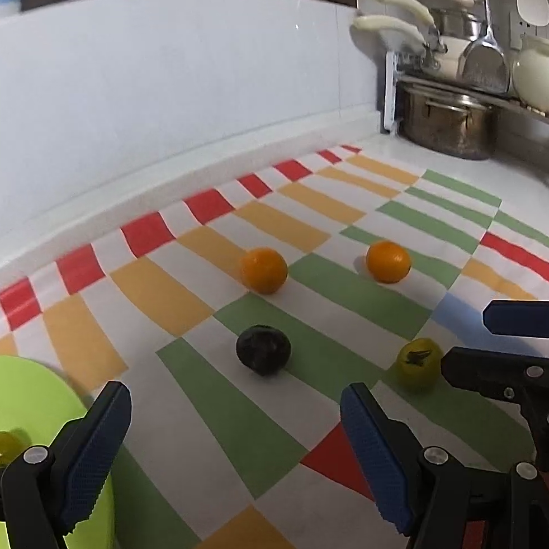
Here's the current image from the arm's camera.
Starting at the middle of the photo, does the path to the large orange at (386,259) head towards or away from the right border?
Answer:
towards
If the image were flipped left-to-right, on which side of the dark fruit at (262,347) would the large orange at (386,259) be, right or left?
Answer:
left
